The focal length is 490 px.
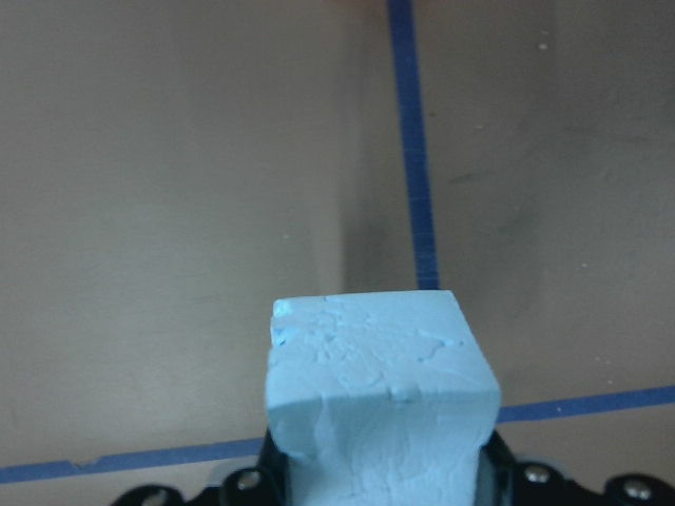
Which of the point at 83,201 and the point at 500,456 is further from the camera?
the point at 83,201

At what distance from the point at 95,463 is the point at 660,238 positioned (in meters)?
0.292

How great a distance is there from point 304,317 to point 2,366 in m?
0.175

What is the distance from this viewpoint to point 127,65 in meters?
0.197

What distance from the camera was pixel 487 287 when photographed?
0.225 meters

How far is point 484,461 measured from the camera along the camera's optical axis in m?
0.120

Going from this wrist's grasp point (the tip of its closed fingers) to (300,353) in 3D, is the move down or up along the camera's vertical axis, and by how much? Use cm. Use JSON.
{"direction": "up", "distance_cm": 3.0}

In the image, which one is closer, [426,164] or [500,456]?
[500,456]

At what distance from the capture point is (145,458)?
24.7 centimetres

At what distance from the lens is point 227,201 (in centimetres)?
21.3

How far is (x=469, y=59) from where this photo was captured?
0.650 ft

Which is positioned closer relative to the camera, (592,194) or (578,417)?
(592,194)

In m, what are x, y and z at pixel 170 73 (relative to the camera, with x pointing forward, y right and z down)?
(0.198, -0.069, -0.073)

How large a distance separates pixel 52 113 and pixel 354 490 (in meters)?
0.190

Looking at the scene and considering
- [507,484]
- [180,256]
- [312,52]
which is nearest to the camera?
[507,484]

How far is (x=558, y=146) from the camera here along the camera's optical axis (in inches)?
8.19

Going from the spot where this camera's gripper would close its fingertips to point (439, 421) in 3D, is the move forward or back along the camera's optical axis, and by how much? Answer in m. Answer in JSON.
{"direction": "back", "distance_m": 0.038}

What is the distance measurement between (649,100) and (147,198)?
0.216m

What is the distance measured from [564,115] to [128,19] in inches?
7.13

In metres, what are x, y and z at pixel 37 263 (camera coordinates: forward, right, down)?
(0.219, -0.136, 0.004)

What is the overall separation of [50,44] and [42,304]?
113mm

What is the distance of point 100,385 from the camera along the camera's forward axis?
0.236 metres

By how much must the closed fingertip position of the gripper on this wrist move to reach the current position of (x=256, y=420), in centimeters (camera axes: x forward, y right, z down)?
(8.2, -5.3, 2.5)

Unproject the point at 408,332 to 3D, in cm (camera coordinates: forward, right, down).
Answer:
(14.0, 2.0, 2.3)

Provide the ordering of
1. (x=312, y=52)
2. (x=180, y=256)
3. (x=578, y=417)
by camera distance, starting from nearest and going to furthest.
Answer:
(x=312, y=52)
(x=180, y=256)
(x=578, y=417)

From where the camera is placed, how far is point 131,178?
21.0 cm

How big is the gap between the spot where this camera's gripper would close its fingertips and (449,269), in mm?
89
